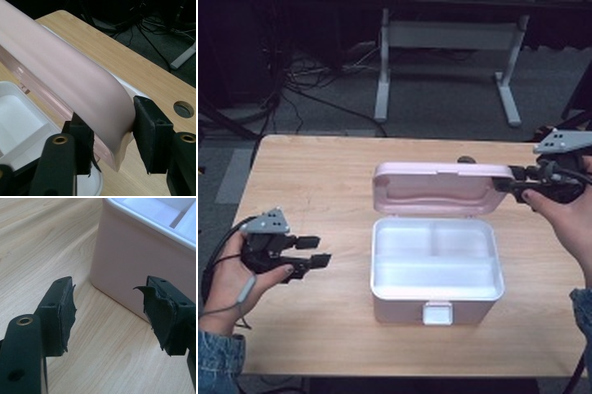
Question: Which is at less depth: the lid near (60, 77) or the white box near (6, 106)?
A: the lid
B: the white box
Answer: A: the lid

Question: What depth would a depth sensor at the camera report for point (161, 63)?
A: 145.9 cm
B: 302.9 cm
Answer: A: 145.9 cm

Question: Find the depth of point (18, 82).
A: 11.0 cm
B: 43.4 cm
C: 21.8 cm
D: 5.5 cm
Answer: B: 43.4 cm

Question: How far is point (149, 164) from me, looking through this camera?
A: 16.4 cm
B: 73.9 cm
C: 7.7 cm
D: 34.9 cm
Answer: C: 7.7 cm

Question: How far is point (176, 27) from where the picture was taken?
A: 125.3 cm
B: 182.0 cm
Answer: B: 182.0 cm

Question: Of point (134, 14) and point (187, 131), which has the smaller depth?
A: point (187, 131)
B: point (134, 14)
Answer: A: point (187, 131)

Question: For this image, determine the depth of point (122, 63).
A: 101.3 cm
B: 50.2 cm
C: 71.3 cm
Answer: B: 50.2 cm

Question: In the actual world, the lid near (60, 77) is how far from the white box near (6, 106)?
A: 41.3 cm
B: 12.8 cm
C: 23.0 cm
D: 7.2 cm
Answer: C: 23.0 cm

